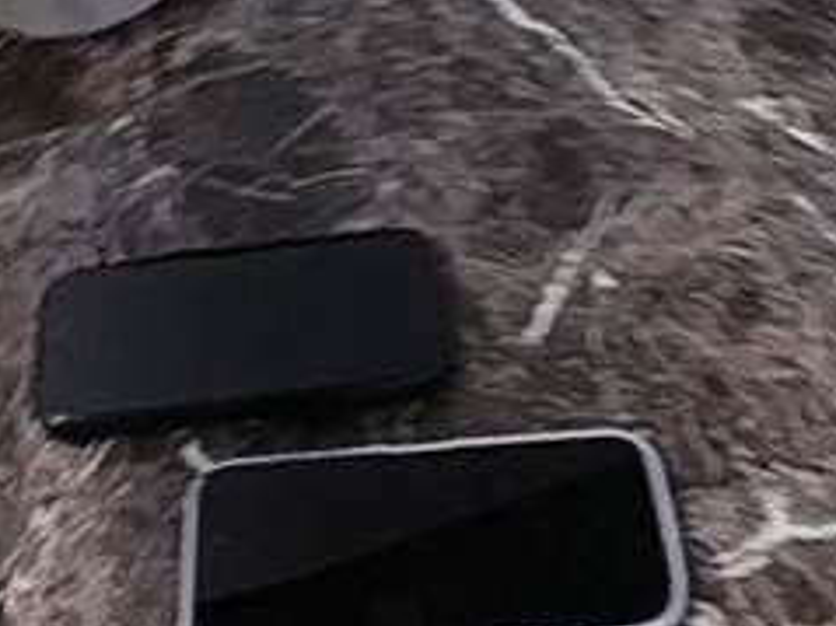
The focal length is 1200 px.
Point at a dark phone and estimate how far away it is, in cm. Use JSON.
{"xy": [302, 323], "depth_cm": 42.0}
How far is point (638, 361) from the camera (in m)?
0.42
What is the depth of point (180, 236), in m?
0.46
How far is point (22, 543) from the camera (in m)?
0.36
